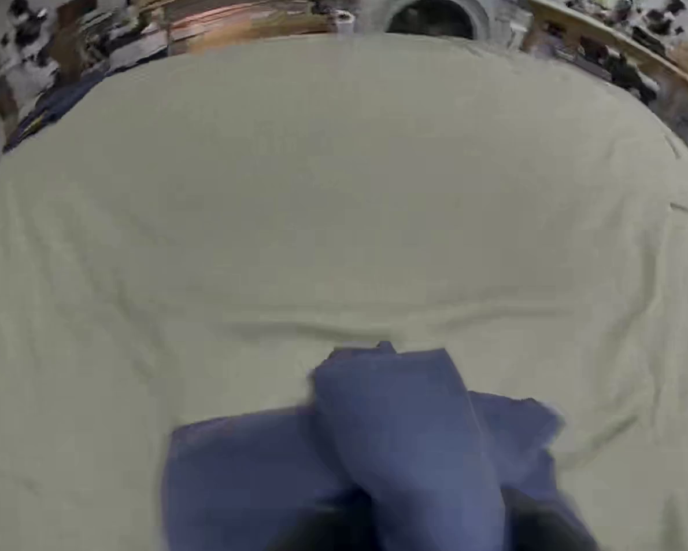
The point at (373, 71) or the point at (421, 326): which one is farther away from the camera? point at (373, 71)
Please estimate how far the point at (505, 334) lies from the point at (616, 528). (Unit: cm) 16.6
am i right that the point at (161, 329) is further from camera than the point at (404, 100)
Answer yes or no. No
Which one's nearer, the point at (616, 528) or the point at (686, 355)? point at (616, 528)
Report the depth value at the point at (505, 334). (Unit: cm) 20.8
